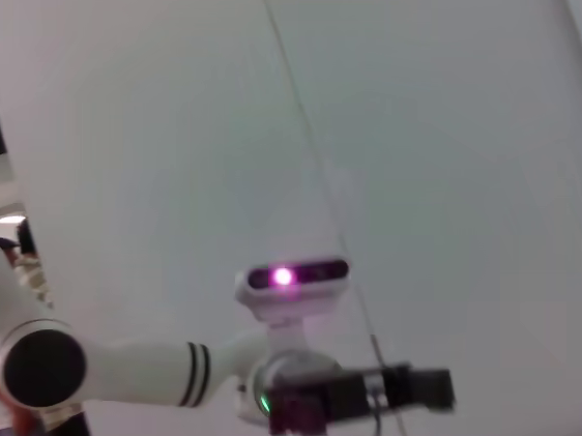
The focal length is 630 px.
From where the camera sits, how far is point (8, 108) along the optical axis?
89.0cm

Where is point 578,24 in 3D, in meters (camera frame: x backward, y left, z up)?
(-0.867, -0.398, 0.268)

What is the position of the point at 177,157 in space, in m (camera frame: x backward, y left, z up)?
(-0.875, 0.157, 0.083)

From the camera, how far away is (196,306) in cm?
85.7

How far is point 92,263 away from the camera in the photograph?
86.5cm

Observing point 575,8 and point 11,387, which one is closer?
point 11,387

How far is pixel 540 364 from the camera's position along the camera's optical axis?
83.8 cm

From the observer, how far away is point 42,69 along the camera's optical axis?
89.3 cm

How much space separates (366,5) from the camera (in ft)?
2.905

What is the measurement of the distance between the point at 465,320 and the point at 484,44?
38.5cm

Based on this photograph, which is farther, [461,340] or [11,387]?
[461,340]

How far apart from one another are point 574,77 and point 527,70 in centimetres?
6.5

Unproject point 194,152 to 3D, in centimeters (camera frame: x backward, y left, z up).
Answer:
(-87.5, 13.4, 9.1)

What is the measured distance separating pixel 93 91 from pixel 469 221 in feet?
1.807

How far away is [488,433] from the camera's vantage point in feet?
2.734

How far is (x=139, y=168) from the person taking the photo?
0.875 metres

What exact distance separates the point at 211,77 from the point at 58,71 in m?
0.213

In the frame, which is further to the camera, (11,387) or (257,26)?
(257,26)

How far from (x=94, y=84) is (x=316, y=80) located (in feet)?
1.012

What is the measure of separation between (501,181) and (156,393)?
21.42 inches

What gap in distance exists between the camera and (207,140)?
0.876 metres
